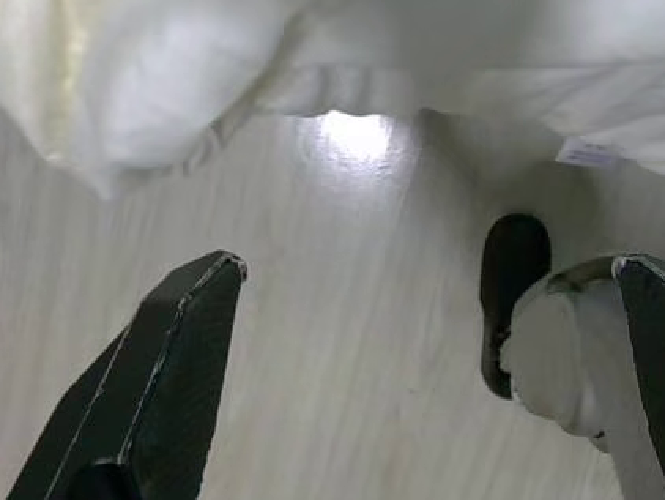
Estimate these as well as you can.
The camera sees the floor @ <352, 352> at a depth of 73.0 centimetres.
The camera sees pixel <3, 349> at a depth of 76.4 centimetres.
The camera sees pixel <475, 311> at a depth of 69.8 centimetres.
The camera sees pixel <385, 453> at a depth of 75.9 centimetres.
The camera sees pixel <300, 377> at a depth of 74.2 centimetres.
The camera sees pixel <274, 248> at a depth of 70.5 centimetres.
